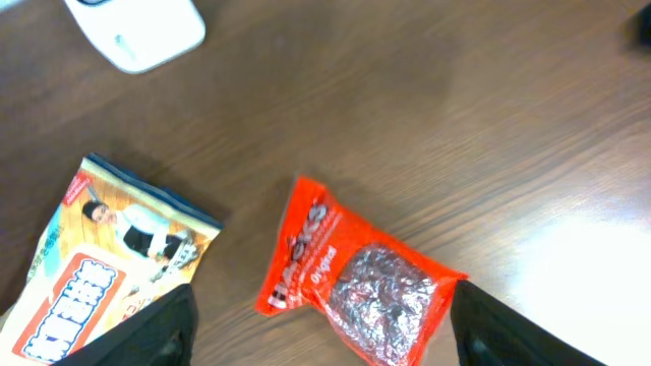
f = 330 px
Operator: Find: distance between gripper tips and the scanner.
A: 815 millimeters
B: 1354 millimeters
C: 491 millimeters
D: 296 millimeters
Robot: D
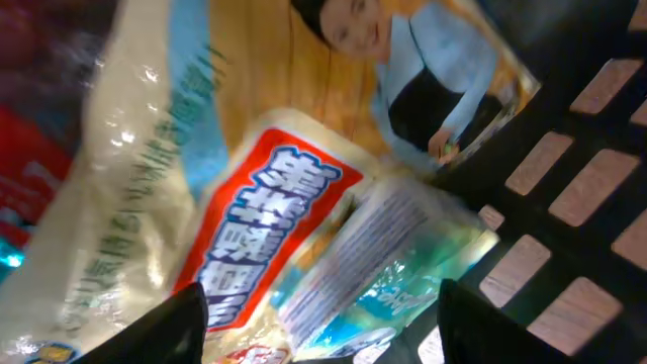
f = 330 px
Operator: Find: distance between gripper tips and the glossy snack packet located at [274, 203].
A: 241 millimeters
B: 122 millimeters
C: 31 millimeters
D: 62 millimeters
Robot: C
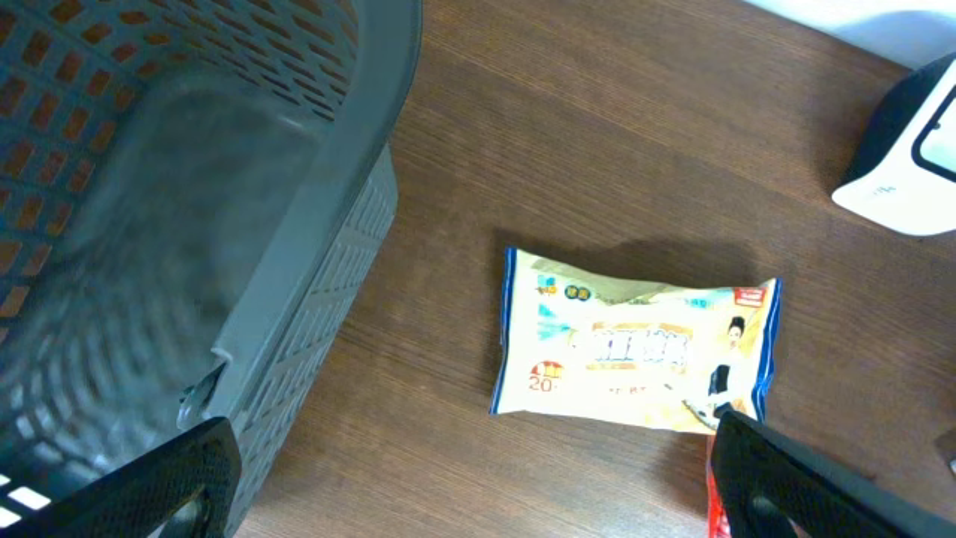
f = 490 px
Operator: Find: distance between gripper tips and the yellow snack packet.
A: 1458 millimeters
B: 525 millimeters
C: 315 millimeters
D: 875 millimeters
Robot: C
